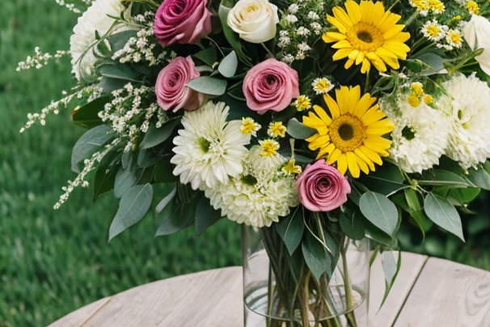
* **the pink rose bud at (183, 16) distance from lens:** 1.4 m
* **the white chrysanthemum at (473, 121) to the flower bouquet at (294, 92) dist:** 0.2 m
* **depth reading for the yellow gerbera daisy at (349, 131):** 1.4 m
* **the white chrysanthemum at (473, 121) z-depth:** 1.4 m
* **camera range to the flower bouquet:** 1.4 m
* **d(the cylindrical clear vase at (303, 313), the pink rose bud at (183, 16)):** 0.3 m
* **estimated depth of the cylindrical clear vase at (303, 313):** 1.5 m
